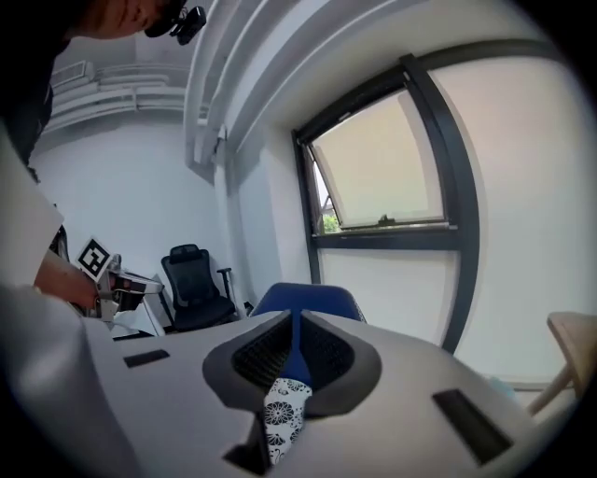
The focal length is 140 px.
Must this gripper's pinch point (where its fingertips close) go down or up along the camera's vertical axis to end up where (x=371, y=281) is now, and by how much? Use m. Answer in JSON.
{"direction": "down", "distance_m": 0.198}

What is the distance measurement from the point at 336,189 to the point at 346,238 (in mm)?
375

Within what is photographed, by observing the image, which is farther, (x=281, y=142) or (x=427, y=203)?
(x=281, y=142)

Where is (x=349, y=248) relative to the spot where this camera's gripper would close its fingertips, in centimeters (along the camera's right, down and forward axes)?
(30.1, 1.0, 68.8)

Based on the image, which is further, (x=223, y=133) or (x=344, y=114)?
(x=223, y=133)

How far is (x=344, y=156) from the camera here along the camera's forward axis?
82.3 centimetres

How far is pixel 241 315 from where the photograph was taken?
125.3 centimetres

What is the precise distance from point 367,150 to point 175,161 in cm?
183.4

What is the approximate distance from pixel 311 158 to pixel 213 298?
151.1 cm

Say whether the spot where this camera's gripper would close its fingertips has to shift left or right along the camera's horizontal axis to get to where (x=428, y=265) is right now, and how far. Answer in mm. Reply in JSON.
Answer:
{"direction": "right", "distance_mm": 589}

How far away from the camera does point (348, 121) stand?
726mm

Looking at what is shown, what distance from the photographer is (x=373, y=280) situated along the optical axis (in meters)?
0.730

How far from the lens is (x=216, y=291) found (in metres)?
1.238

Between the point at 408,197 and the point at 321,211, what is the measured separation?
0.576m

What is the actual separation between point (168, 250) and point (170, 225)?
0.866 ft

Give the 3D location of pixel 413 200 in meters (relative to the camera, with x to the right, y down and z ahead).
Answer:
(0.597, -0.197, 0.602)

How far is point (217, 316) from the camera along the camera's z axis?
88.7 centimetres

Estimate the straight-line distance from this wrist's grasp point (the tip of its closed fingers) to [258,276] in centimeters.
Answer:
118.9

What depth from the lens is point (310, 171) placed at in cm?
95.7

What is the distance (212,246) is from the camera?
143.3 centimetres

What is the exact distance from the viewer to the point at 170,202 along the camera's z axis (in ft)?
3.769

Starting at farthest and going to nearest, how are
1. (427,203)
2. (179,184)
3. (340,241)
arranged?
1. (179,184)
2. (340,241)
3. (427,203)

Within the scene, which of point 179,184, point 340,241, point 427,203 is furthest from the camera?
point 179,184

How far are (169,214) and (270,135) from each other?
1.285 metres

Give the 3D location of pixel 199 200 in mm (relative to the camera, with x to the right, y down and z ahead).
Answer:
(-1104, -418, 1343)

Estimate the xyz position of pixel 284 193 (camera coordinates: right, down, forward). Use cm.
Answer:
(-9.2, -29.2, 90.3)
